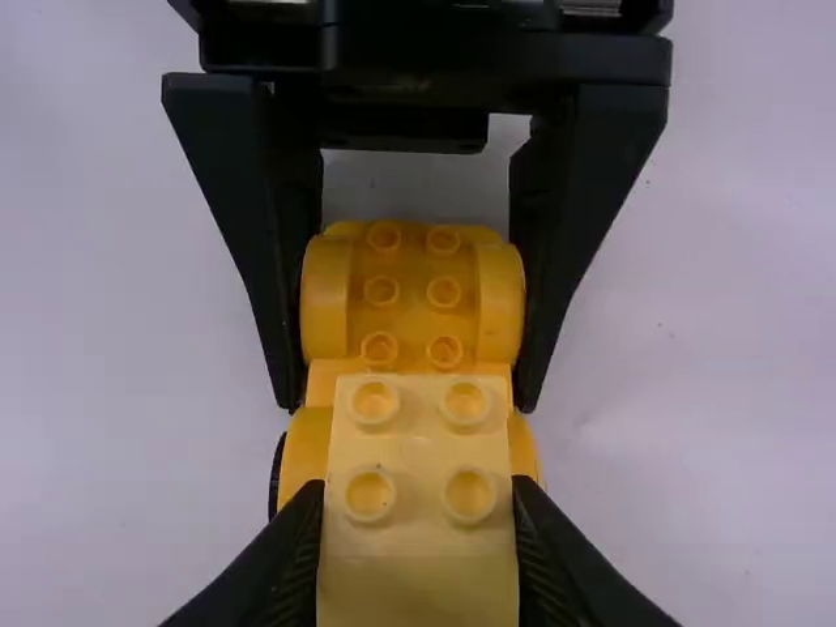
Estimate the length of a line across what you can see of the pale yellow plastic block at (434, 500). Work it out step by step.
Physical size ≈ 3.1 cm
Edge pixels: (325, 500), (510, 500)
Apparent size = 510 − 325 = 185 px
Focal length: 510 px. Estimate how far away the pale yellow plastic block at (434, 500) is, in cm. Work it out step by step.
Depth = focal length × physical size / apparent size = 510 × 3.1 / 185 = 8.5 cm
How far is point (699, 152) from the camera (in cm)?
19.3
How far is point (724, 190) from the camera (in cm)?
18.6
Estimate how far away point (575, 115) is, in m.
0.10
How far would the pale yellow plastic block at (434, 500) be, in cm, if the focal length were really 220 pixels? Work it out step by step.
Depth = focal length × physical size / apparent size = 220 × 3.1 / 185 = 3.7 cm
